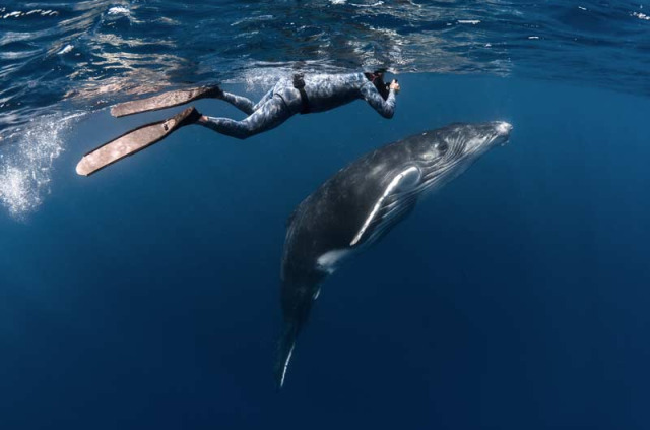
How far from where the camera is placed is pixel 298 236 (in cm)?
775

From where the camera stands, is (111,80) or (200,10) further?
(111,80)

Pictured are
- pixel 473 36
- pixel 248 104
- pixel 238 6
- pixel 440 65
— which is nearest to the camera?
pixel 248 104

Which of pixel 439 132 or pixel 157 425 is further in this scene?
pixel 157 425

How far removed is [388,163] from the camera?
6570mm

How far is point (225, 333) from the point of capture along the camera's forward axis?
2233 cm

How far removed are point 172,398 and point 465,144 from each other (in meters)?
19.9

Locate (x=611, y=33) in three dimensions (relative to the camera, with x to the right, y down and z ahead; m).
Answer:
(12.29, -7.79, 16.88)

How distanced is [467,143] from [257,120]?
3729 millimetres

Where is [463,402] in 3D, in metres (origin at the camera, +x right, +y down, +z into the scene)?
(6.65, 8.97, 18.91)

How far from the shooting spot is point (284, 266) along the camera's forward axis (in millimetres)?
8438

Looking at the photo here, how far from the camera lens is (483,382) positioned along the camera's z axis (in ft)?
64.3

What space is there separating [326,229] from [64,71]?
1460 centimetres

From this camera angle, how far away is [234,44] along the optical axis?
1584cm

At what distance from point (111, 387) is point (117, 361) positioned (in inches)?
101

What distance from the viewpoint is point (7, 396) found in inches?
980

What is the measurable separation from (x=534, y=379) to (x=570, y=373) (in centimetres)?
287

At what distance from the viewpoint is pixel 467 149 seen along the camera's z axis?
7.05 meters

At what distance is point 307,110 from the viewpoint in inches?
311

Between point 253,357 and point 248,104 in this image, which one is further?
point 253,357

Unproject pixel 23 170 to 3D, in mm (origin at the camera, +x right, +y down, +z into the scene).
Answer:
(-34129, -5065, 44656)

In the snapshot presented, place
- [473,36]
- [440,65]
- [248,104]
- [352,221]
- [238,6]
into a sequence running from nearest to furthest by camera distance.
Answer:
[352,221] < [248,104] < [238,6] < [473,36] < [440,65]

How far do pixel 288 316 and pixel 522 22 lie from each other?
15.1 metres
